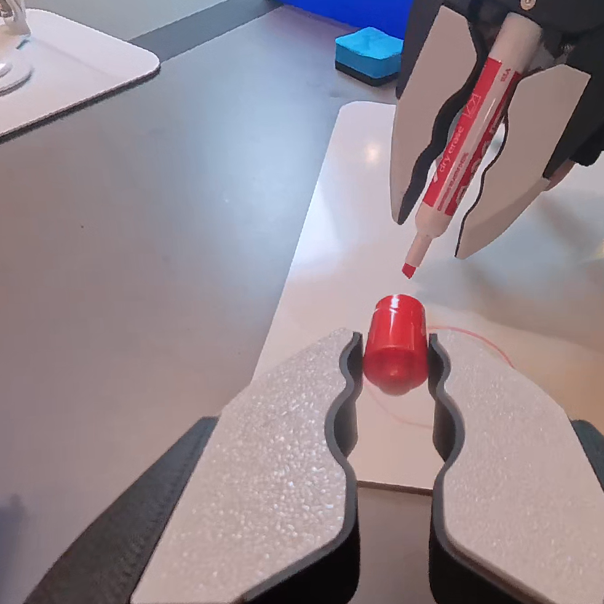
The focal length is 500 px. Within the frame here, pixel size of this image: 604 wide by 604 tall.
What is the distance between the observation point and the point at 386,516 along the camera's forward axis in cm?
18.1

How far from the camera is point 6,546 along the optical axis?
186mm

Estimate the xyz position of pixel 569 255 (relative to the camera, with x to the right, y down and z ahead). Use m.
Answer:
(0.165, -0.028, 0.283)

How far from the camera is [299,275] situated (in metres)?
0.279

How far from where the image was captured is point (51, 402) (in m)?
0.229

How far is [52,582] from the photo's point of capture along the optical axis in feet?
0.225

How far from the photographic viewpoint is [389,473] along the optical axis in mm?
192

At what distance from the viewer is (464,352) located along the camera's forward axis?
0.110 meters

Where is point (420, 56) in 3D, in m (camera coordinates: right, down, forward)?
(0.056, -0.107, 0.232)

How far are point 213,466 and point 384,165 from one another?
0.999ft

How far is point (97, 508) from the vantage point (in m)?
0.193

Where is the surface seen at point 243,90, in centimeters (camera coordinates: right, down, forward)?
(-3.8, -15.9, 43.0)

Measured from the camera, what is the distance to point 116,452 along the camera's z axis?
0.689 feet
